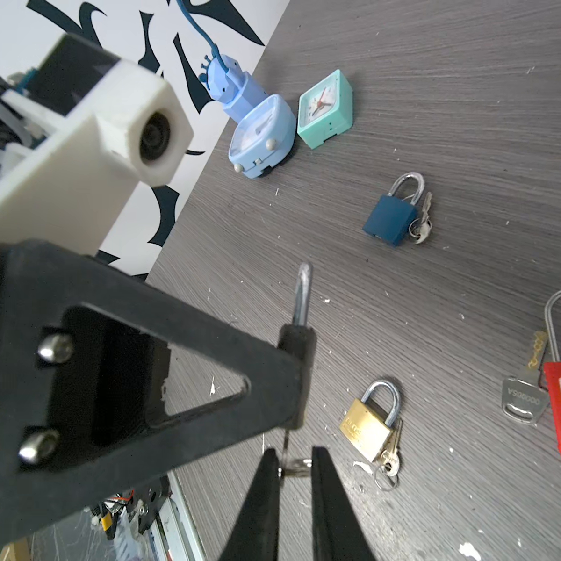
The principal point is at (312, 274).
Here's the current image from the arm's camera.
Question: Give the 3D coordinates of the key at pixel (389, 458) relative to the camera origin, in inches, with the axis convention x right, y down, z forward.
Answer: (2.6, 4.6, 8.8)

